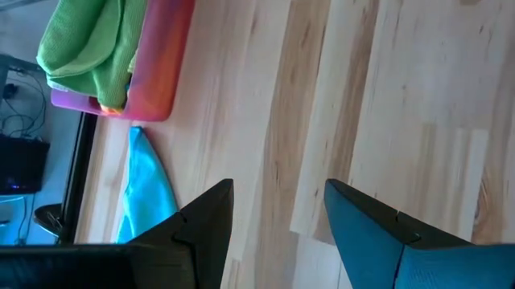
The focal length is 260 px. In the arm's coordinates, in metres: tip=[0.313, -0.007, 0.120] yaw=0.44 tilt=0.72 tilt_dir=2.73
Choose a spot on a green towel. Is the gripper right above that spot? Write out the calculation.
Green towel: at (88, 45)
Going straight down, the gripper lands at: (347, 191)
Offset right in the image ~ -0.272 m
Offset up in the image ~ 0.173 m
Image right, in the arm's axes = (cos(yaw), sin(yaw)) = (cos(0.44), sin(0.44)) = (0.905, 0.426)
Image up, in the arm's axes = (-sin(yaw), cos(yaw)) = (-0.426, 0.905)
Move = offset right * image right + offset up * image up = -0.272 * (0.905, 0.426) + 0.173 * (-0.426, 0.905) = (-0.320, 0.041) m
Goal = tip + move = (0.313, -0.007) + (-0.320, 0.041) = (-0.007, 0.034) m
Length of the move = sqrt((-0.320)**2 + 0.041**2) = 0.323 m
Lined up (within 0.02 m)? 0.323 >= 0.02, so no
